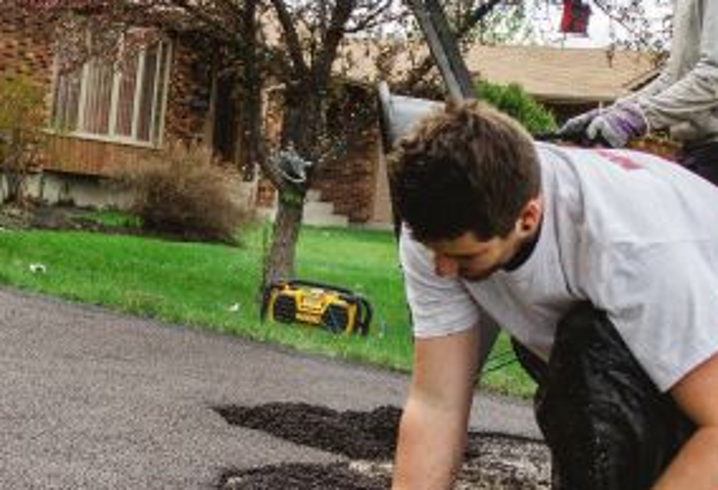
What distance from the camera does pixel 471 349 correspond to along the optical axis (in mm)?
2517

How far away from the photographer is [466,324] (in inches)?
98.1

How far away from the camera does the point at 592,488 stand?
2193mm

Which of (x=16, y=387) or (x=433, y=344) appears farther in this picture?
(x=16, y=387)

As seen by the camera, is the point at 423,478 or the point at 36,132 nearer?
the point at 423,478

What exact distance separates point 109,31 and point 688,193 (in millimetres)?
7737

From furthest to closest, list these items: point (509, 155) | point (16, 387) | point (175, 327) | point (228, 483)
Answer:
point (175, 327) > point (16, 387) > point (228, 483) > point (509, 155)

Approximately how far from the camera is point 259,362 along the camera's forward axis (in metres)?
6.34

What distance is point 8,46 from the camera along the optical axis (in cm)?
1784

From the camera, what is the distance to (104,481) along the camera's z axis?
343cm

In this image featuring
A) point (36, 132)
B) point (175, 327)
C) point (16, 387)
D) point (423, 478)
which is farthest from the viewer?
point (36, 132)

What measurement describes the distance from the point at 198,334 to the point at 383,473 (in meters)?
3.09

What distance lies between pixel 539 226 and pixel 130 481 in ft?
5.52

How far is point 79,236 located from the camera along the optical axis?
14071 millimetres

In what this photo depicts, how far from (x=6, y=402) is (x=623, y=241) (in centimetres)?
278

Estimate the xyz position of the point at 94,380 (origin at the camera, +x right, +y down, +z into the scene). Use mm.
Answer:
(-991, 510, 5083)

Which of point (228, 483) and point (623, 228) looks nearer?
point (623, 228)

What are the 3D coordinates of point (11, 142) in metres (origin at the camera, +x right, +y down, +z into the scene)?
(-4.15, -1.20, 16.45)

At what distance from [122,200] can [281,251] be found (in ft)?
36.7

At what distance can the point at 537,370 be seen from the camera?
2655 millimetres

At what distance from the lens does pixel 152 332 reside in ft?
22.5

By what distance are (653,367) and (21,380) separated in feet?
10.7

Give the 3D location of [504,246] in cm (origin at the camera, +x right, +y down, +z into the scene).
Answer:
(23, 0, 212)
